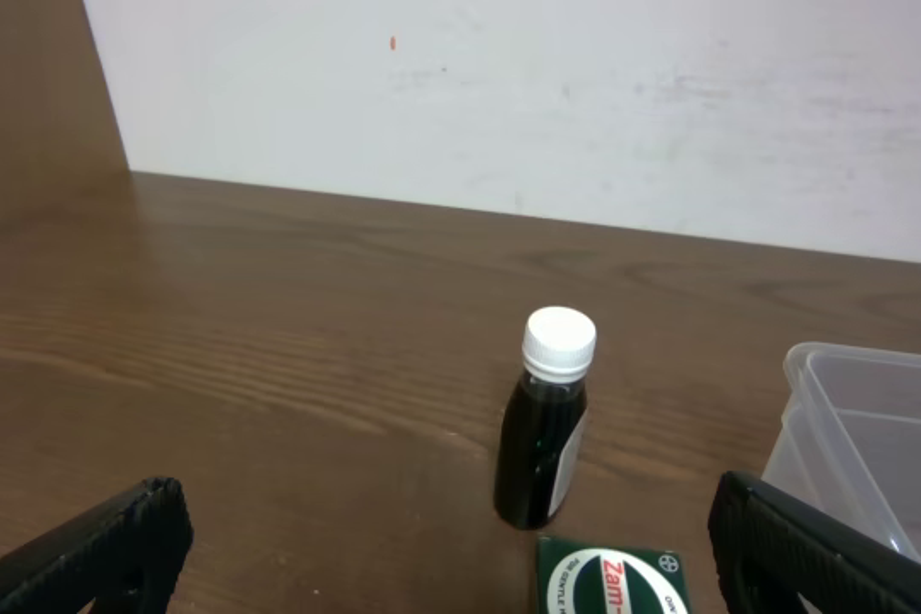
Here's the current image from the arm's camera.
What distance along the pointing axis separates the jaws from the container @ (908, 423)?
=> It's 13.4 centimetres.
How far in front of the tool tip does the white cap sit along the gripper's axis, ignoring sideways offset?
=> The white cap is 13.2 centimetres ahead.
how far is the container @ (908, 423) off the gripper centerline, left or right?
=> About 21.8 centimetres right, I think.
Exercise: find the lateral displacement from the fingertips to the dark bottle.
=> Should be 4.8 centimetres right.
